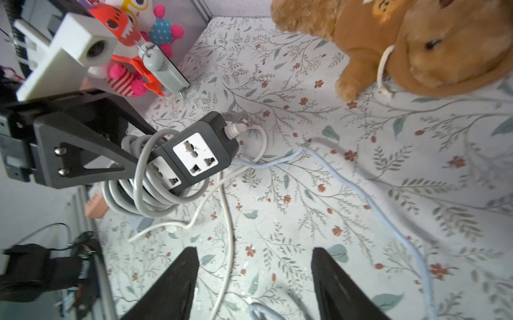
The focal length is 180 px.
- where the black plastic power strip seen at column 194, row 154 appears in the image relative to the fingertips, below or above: above
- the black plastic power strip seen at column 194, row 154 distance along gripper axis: 95mm
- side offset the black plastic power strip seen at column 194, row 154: 60mm to the left
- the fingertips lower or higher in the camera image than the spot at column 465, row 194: lower
